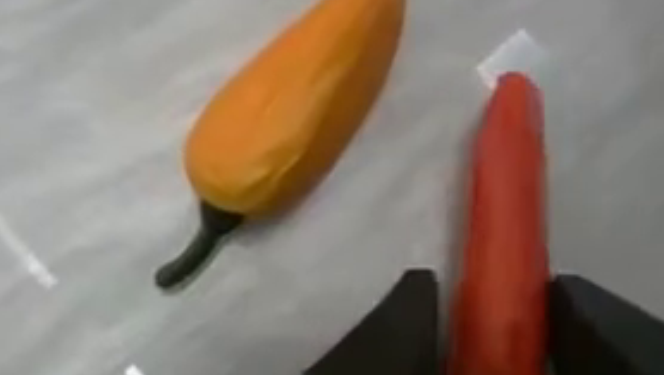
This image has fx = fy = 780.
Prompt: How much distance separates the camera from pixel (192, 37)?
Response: 11.0 centimeters.

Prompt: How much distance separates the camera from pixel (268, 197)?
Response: 9.7 centimeters.

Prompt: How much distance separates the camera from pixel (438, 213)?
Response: 10.6 centimeters.

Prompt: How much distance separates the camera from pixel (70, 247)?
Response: 10.1 centimeters.

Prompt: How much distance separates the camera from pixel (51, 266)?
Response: 10.0 centimeters.

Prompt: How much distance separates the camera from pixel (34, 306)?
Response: 9.8 centimeters.

